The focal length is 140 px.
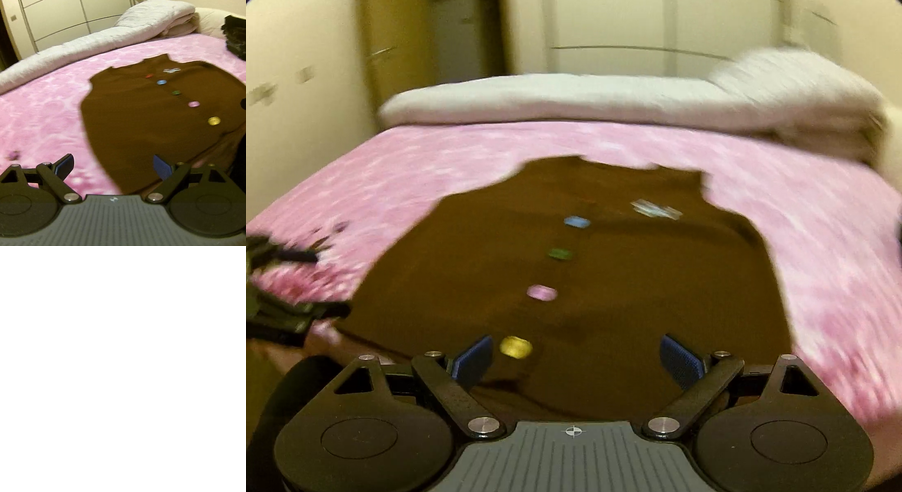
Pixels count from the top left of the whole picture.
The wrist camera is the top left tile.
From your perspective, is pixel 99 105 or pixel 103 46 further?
pixel 103 46

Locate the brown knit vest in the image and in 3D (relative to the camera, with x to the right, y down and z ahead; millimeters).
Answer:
(145, 121), at (45, -2, 284)

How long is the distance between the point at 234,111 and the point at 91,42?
2.811 feet

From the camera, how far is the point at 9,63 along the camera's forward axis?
183.5cm

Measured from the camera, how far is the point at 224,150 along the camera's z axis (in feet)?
0.669

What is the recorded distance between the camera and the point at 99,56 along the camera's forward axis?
799mm

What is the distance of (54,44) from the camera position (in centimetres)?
156.8

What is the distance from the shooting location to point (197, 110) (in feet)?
0.899

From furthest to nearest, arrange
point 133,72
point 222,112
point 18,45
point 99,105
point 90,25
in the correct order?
point 90,25
point 18,45
point 133,72
point 99,105
point 222,112

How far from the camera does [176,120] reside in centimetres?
26.9

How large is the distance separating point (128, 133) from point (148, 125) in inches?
1.66

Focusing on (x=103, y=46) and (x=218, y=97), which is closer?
(x=218, y=97)

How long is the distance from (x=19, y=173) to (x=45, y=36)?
6.791ft

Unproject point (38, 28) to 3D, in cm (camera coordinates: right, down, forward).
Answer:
(-111.3, -126.8, 134.3)

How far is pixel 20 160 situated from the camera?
26.6 centimetres

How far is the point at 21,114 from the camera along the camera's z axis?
45.0cm

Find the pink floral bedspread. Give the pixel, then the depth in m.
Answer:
(26, 117), 0.418 m

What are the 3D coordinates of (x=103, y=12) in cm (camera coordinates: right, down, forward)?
(-25.5, -162.7, 162.2)

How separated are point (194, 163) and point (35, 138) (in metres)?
0.364
